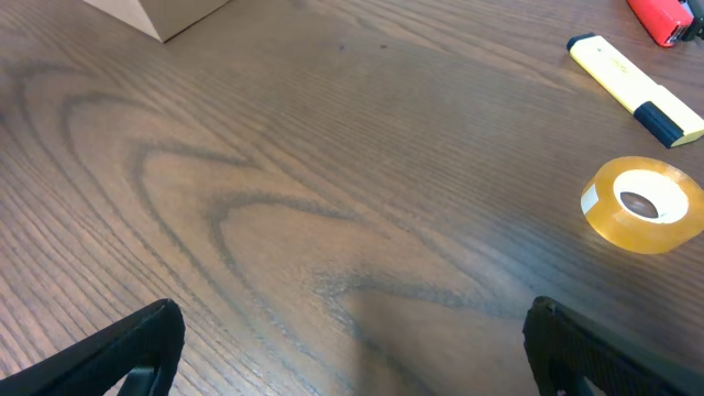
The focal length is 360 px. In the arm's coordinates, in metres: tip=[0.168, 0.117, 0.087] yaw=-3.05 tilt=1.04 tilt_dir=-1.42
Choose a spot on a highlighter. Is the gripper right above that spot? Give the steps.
Highlighter: at (666, 116)
Going straight down, the gripper lands at: (369, 380)
Error right in the image: about 0.199 m
Error up in the image: about 0.151 m
Image right, in the arm's axes = (cos(yaw), sin(yaw)) = (cos(-3.05), sin(-3.05)) = (-0.996, -0.091)
Image up, in the arm's axes = (-sin(yaw), cos(yaw)) = (0.091, -0.996)
Move = error right * image right + error up * image up = 0.199 * (-0.996, -0.091) + 0.151 * (0.091, -0.996) = (-0.184, -0.169) m
Target = tip + move = (0.168, 0.117) + (-0.184, -0.169) = (-0.016, -0.052) m
Distance to move = sqrt((-0.184)^2 + (-0.169)^2) = 0.250 m
Lined up (within 0.02 m)? 0.250 >= 0.02, so no
